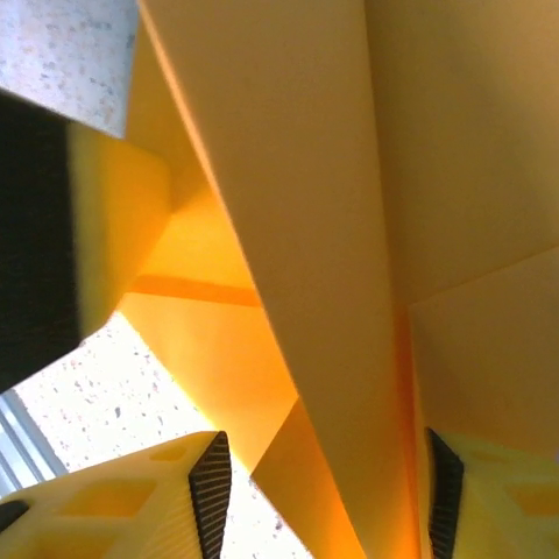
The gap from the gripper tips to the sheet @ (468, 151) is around 7 cm.
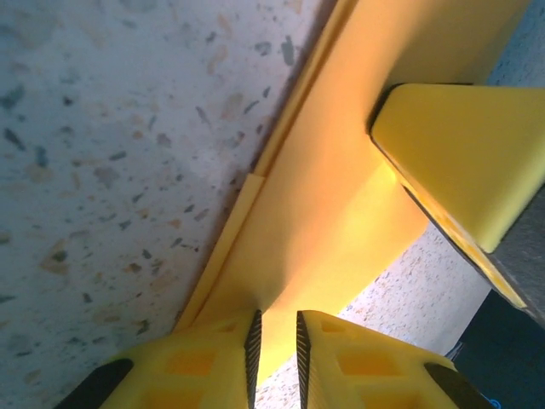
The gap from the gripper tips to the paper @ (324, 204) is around 4 cm.
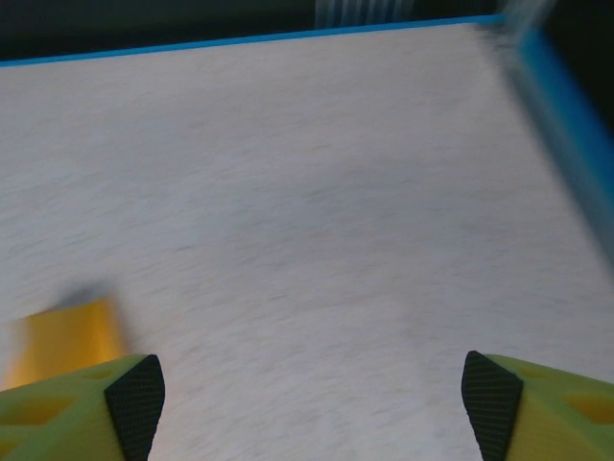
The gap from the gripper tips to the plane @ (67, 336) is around 29 cm.
